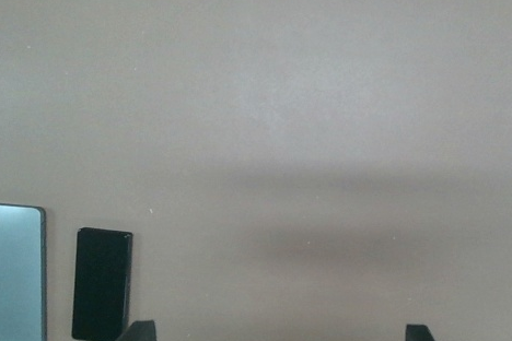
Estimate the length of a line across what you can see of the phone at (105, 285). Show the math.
True size ≈ 7.5 cm
Edge pixels: (75, 284), (130, 287)
Apparent size = √((130 − 75)² + (287 − 284)²) = 55 px
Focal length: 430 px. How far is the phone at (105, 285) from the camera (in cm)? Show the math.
Depth = focal length × true size ÷ apparent size = 430 × 7.5 ÷ 55 = 58.6 cm
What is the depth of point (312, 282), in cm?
57.0
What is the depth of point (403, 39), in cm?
53.0
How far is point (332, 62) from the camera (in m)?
0.535
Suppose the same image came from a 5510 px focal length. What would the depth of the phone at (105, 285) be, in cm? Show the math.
Depth = focal length × true size ÷ apparent size = 5510 × 7.5 ÷ 55 = 751.4 cm
